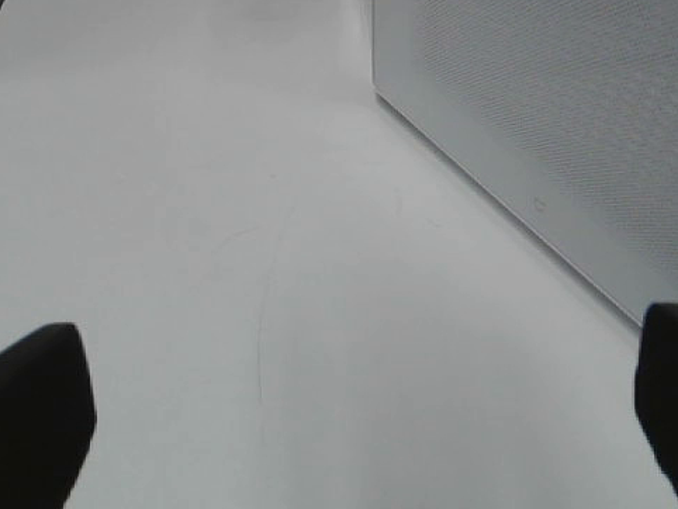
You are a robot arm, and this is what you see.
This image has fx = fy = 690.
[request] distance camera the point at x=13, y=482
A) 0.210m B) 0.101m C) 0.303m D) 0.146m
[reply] B
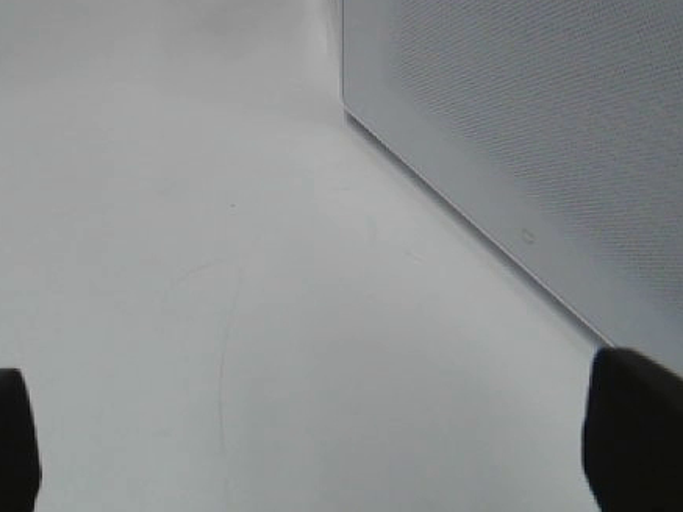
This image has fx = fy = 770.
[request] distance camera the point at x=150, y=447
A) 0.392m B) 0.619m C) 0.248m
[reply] A
